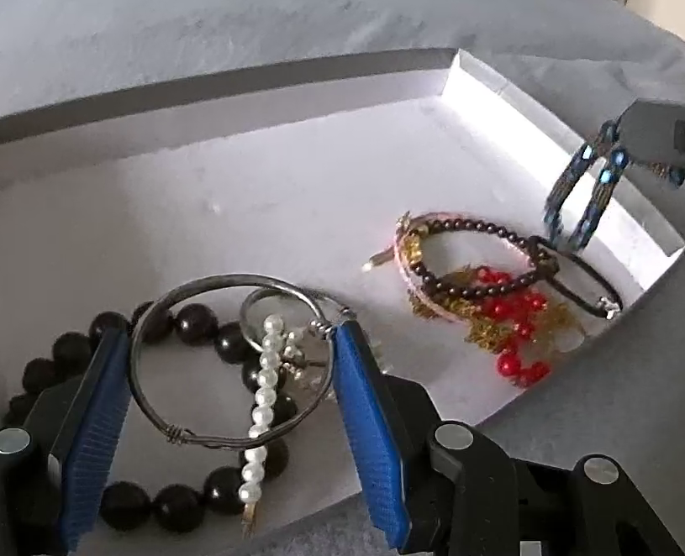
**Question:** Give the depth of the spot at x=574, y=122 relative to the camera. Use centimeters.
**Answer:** 36.5 centimetres

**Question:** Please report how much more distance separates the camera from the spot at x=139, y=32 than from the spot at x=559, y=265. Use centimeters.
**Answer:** 8.6 centimetres

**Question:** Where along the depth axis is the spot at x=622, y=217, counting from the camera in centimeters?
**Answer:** 24.7 centimetres

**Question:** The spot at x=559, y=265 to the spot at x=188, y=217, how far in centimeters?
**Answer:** 17.5 centimetres

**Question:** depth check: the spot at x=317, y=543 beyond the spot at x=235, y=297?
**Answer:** no

